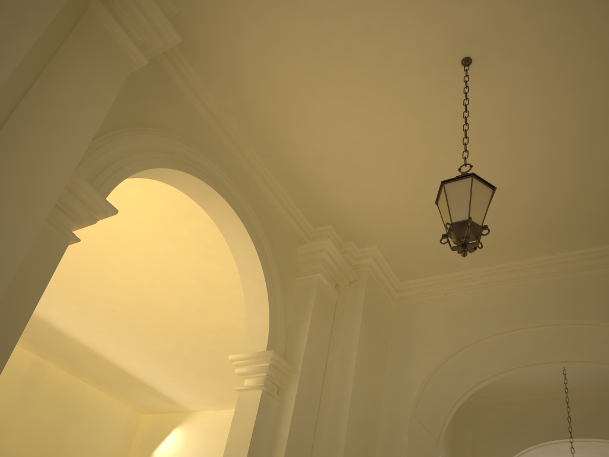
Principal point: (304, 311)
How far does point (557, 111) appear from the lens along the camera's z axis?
5.61 meters

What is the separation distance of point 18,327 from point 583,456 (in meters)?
11.3

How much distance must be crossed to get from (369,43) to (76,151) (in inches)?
123

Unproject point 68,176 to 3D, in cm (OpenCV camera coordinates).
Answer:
(-184, -105, 406)

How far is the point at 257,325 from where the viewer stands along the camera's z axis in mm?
6698

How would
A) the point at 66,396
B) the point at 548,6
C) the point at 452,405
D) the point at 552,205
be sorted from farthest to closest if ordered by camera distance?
the point at 66,396
the point at 452,405
the point at 552,205
the point at 548,6

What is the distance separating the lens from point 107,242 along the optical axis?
30.5ft

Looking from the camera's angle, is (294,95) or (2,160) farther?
(294,95)

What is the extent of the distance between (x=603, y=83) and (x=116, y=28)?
4.74 metres

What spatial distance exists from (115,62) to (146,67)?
0.89 meters

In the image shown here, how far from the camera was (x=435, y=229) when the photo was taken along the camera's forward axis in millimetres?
7462

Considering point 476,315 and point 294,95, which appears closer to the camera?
point 294,95

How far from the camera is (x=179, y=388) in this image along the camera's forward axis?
14822 millimetres

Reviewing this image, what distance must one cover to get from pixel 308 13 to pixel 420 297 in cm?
465

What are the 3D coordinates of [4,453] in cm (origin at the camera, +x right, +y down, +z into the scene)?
(-775, 367, 1346)

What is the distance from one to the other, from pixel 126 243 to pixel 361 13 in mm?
5824

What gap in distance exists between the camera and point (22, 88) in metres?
3.86

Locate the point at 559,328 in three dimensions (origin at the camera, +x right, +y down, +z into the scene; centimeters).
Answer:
(357, 24, 730)

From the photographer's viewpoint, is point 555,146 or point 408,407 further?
point 408,407

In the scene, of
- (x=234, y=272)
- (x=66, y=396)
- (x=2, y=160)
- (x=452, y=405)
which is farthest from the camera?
(x=66, y=396)

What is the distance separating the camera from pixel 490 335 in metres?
7.61

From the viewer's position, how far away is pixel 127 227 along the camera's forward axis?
8.82 meters

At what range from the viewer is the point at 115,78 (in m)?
4.62
